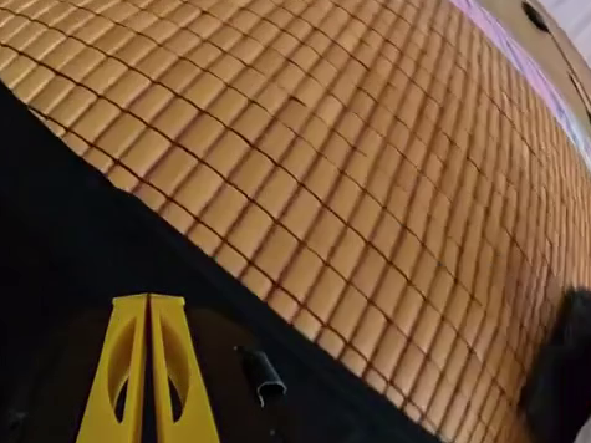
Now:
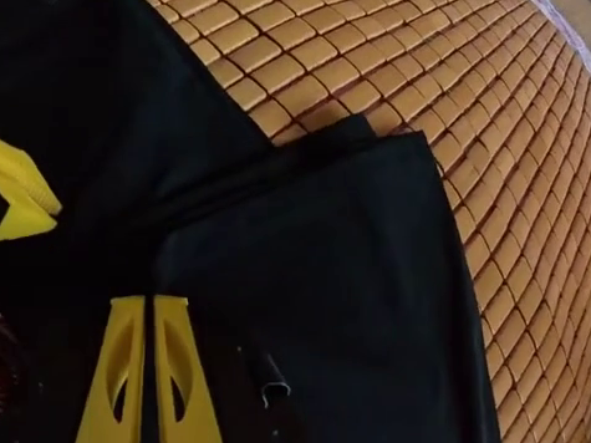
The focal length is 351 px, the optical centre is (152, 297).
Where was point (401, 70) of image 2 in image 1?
[195, 61]
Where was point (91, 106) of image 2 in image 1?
out of view
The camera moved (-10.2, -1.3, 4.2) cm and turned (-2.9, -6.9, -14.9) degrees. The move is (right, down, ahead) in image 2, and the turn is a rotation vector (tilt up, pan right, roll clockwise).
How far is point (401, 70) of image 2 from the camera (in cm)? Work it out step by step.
Match in image 1: (195, 61)
Lens distortion: too large to triangulate
Depth by eye ~ 25.8 cm
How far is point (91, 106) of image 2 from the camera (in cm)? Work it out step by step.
Match in image 1: out of view, so can't triangulate
Depth by eye ~ 25.5 cm
